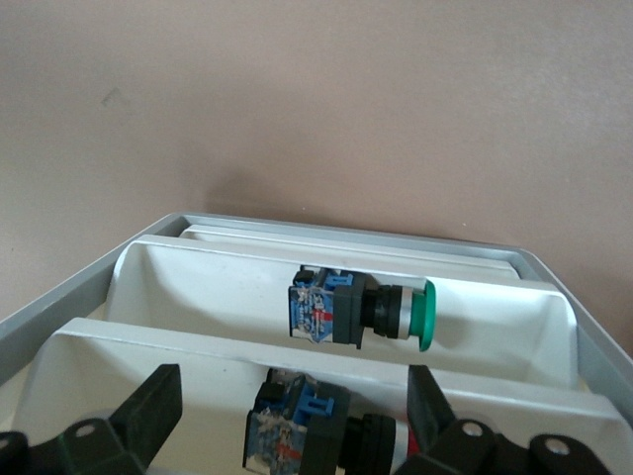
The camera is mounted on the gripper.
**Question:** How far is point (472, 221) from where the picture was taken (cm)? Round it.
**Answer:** It's roughly 29 cm from the lens.

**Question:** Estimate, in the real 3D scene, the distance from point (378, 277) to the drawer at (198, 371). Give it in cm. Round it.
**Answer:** 10 cm

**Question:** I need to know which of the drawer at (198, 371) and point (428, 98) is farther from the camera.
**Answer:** The farther one is point (428, 98).

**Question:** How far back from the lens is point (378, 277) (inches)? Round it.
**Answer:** 8 in.

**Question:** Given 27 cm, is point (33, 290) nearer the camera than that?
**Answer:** No.

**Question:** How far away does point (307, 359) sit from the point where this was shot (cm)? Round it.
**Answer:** 17 cm.

